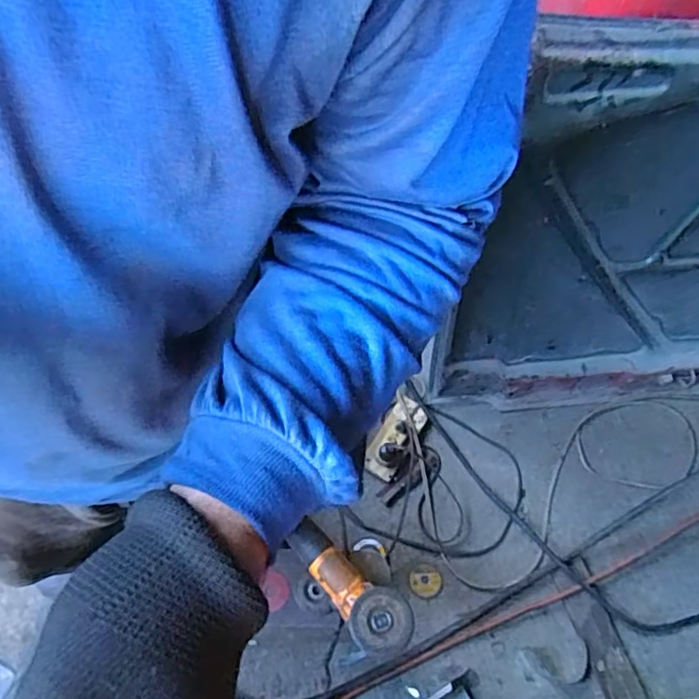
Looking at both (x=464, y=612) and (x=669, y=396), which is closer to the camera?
(x=464, y=612)

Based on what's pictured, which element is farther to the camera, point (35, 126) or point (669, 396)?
point (669, 396)

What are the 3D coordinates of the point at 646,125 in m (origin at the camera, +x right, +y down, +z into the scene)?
(0.461, -0.348, 0.933)

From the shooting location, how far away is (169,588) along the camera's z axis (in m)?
0.199

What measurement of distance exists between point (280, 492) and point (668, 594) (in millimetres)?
1346

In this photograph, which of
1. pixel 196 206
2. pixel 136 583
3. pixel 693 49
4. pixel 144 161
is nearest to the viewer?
pixel 136 583

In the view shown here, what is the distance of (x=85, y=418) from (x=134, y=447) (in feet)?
0.148

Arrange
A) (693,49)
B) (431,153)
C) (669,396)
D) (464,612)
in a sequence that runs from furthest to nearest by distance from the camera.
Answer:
1. (669,396)
2. (464,612)
3. (693,49)
4. (431,153)

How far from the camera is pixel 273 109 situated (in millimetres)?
242

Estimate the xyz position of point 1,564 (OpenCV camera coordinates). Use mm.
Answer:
(-417, 257, 719)

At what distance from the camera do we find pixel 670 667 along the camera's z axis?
1218 mm

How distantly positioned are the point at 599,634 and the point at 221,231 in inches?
50.48

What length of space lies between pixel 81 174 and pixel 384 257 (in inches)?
5.77

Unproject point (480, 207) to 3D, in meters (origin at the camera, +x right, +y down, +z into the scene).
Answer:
(0.074, -0.080, 0.340)

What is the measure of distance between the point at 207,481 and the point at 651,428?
1.483 meters

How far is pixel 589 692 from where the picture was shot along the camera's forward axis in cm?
117.6

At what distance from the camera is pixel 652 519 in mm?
1363

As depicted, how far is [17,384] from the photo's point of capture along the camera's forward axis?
0.301 m

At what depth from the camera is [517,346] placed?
1.344m

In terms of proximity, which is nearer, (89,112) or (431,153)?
(89,112)

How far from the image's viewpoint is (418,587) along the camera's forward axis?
1.263 meters

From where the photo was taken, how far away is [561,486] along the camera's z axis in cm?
140.6

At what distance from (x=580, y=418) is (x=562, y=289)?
0.425m
